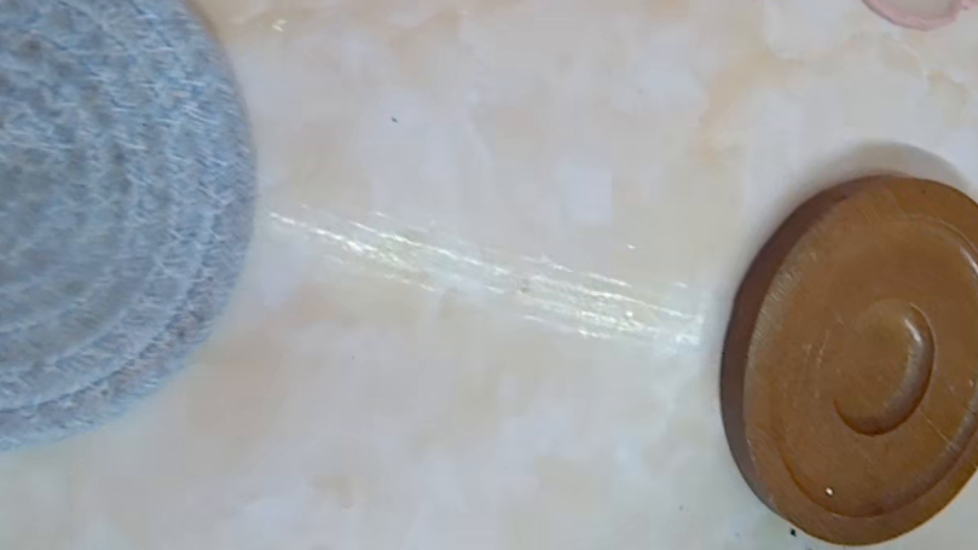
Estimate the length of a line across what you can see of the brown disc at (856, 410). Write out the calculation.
Real size ≈ 10.7 cm
Edge pixels: (824, 539), (916, 179)
Apparent size = √((916 - 824)² + (539 - 179)²) = 372 px
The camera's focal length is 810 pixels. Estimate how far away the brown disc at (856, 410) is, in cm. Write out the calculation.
Distance from the camera = focal length × real size / apparent size = 810 × 10.7 / 372 = 23.3 cm
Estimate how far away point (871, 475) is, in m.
0.26
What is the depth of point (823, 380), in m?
0.25
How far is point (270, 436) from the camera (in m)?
0.20
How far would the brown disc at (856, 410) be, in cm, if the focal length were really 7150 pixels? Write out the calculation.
Distance from the camera = focal length × real size / apparent size = 7150 × 10.7 / 372 = 205.7 cm
